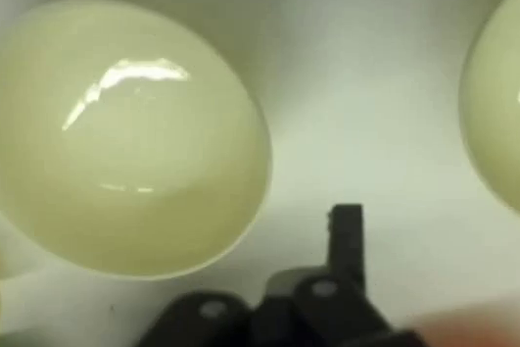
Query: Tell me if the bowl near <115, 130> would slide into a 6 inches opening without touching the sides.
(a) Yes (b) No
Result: (a)
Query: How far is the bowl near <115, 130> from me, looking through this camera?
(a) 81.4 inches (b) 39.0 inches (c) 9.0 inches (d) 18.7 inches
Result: (c)
